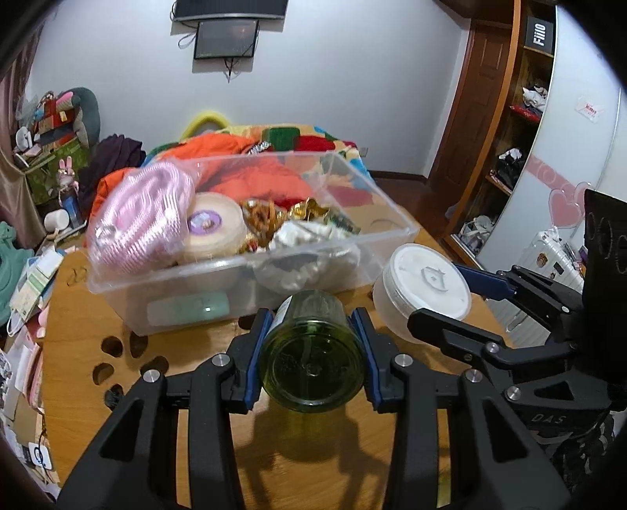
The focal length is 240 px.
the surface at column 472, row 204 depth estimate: 133.4 cm
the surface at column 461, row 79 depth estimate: 152.8 cm
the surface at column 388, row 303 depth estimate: 13.2 cm
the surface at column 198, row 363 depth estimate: 15.6 cm
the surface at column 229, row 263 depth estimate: 13.7 cm
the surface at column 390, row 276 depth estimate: 13.4 cm
